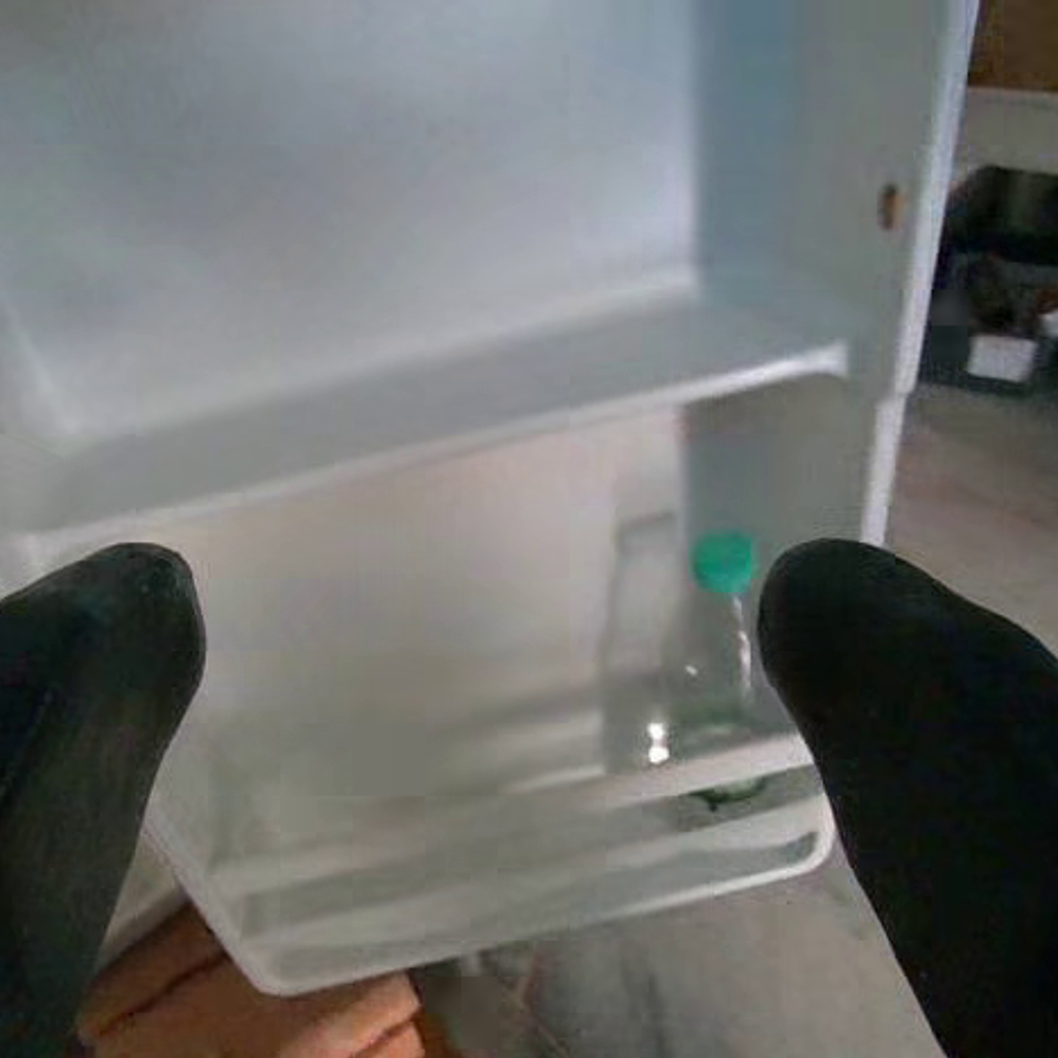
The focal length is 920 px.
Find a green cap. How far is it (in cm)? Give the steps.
Position in the image: (724, 554)
Endpoints: (692, 562), (753, 562)
Size in pixels = 753 - 692 = 61 px
Actual size ≈ 2.7 cm
Distance = focal length · actual size / size in pixels = 920 · 2.7 / 61 = 40.7 cm
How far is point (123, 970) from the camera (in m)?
0.653
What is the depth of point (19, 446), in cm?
34.9
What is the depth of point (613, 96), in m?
0.339
